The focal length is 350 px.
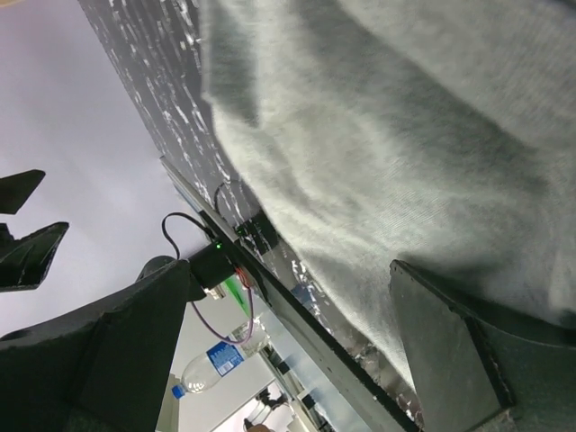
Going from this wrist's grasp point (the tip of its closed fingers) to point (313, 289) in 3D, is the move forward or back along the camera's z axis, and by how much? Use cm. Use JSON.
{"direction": "forward", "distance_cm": 16.2}

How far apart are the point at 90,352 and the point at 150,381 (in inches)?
1.48

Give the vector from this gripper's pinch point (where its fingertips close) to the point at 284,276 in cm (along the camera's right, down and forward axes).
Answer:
(-0.5, 4.1, 22.7)

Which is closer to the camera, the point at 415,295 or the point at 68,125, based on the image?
the point at 415,295

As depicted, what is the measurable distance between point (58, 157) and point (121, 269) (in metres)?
0.30

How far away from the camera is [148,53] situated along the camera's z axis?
34.1 cm

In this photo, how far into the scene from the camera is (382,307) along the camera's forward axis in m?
0.16

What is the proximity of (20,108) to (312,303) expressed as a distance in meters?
0.58

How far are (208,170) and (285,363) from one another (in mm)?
658

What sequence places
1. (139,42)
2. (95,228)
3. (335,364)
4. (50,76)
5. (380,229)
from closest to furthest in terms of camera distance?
(380,229) → (139,42) → (335,364) → (50,76) → (95,228)

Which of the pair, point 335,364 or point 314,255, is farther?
point 335,364

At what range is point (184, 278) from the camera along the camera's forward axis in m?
0.14

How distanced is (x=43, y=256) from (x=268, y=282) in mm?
260

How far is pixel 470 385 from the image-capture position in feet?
0.27

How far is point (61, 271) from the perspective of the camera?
29.43 inches

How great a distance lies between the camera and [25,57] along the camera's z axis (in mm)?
546

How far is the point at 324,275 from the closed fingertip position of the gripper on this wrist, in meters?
0.04

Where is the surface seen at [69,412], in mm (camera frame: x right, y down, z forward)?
(-45, 39, 70)

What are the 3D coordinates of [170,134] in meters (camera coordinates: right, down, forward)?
(-0.167, -0.118, 0.484)

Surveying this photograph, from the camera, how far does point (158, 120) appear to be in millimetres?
496

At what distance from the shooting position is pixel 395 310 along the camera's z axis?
0.467 feet

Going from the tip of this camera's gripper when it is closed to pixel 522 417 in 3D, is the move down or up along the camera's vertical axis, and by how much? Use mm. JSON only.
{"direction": "down", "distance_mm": 19}

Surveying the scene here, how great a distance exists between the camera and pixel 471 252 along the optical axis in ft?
0.35

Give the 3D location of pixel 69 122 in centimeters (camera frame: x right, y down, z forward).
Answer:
(-39.6, -17.3, 62.3)

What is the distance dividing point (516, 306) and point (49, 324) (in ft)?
0.39

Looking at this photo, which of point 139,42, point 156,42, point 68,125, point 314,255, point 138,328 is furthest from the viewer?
point 68,125
